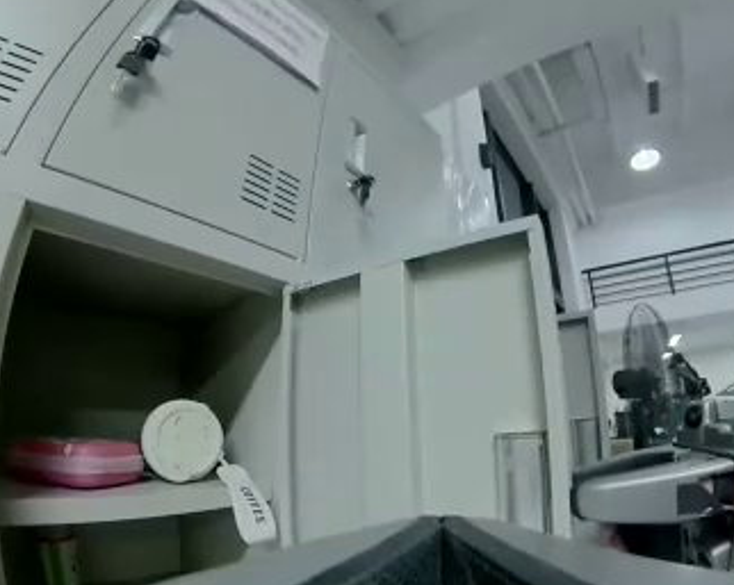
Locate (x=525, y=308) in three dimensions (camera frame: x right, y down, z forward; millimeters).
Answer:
(117, 10, 239)

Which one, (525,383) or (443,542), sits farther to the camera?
(525,383)

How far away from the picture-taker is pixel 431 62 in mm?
1414

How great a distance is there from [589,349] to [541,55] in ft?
4.717

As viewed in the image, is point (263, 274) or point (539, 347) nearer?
point (539, 347)

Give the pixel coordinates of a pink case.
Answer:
(74, 460)

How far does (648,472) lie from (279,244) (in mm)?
386

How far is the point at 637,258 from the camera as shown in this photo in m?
4.990

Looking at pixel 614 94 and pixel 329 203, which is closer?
pixel 329 203

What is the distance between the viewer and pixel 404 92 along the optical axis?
5.104ft

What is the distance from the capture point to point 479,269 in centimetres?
27.0

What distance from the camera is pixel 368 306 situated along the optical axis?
313 millimetres

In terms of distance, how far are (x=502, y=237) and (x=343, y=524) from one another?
28.7 cm

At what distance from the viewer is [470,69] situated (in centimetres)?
138.8

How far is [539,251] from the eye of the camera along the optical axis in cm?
24.4

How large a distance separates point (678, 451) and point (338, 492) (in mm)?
287

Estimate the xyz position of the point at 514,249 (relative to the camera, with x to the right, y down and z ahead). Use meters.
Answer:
(0.115, -0.037, 0.259)

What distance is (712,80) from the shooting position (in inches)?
115.66
